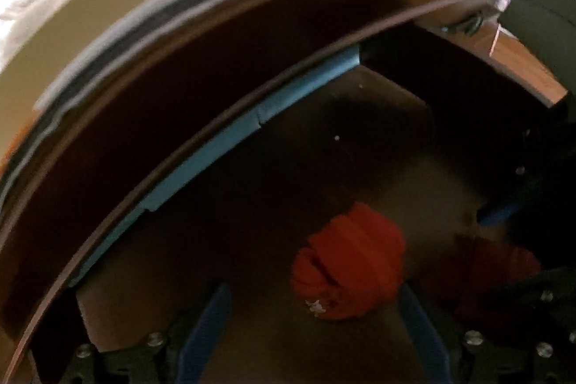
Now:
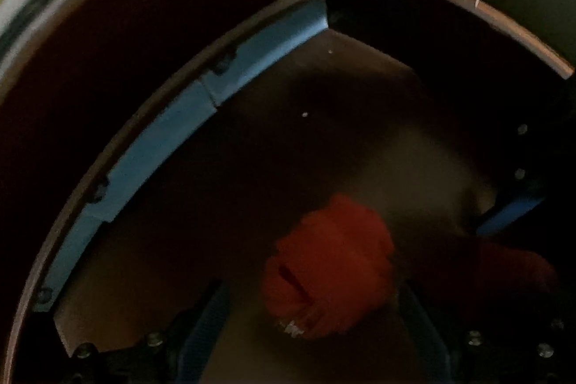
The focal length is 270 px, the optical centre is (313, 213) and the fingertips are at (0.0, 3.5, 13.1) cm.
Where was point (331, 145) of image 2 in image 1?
[356, 164]
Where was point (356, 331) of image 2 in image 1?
[366, 323]
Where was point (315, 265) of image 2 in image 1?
[343, 254]
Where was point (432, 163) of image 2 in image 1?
[441, 184]
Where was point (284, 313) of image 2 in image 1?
[311, 294]
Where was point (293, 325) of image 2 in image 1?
[318, 304]
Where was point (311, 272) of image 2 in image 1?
[339, 258]
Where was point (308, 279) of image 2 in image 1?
[337, 264]
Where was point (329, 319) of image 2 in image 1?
[349, 302]
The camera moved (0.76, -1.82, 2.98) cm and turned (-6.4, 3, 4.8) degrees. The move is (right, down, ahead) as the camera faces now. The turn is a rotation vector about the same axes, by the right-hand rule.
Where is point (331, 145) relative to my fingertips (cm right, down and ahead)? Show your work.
In image 1: (356, 164)
Lens distortion: small
Without the rotation = (356, 164) rotated by (6.4, -3, -4.8) degrees = (337, 130)
Shift in y = 130 - 145 = -15 px
Pixels from centre = 130 - 213 = -83 px
Depth = (focal length * move down - pixels from centre * move ahead) / shift = (270 * (-1.82) - (-83) * 2.98) / (-15) = (-491.4 - (-247.34)) / (-15) = -244.06 / (-15) = 16.3 cm
Right of the camera = (x - centre x) * depth / focal length = (331 - 313) * 16.3 / 270 = 1.1 cm
Down from the camera = (y - centre y) * depth / focal length = (145 - 213) * 16.3 / 270 = -4.1 cm
Offset = (right, down, depth) - fingertips = (1.1, -4.1, 16.3) - (0.0, 3.5, 13.1) = (1.1, -7.6, 3.2) cm
Between the fingers? no
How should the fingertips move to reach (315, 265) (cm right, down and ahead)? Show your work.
In image 1: (343, 254)
Lens distortion: small
Without the rotation = (343, 254) rotated by (6.4, -3, -4.8) degrees = (331, 221)
Shift in y = 221 - 265 = -44 px
Pixels from centre = 221 - 213 = 8 px
Depth = (focal length * move down - pixels from centre * move ahead) / shift = (270 * (-1.82) - 8 * 2.98) / (-44) = (-491.4 - 23.84) / (-44) = -515.24 / (-44) = 11.7 cm
Right of the camera = (x - centre x) * depth / focal length = (315 - 313) * 11.7 / 270 = 0.1 cm
Down from the camera = (y - centre y) * depth / focal length = (265 - 213) * 11.7 / 270 = 2.3 cm
Offset = (right, down, depth) - fingertips = (0.1, 2.3, 11.7) - (0.0, 3.5, 13.1) = (0.1, -1.2, -1.4) cm
Between the fingers? maybe
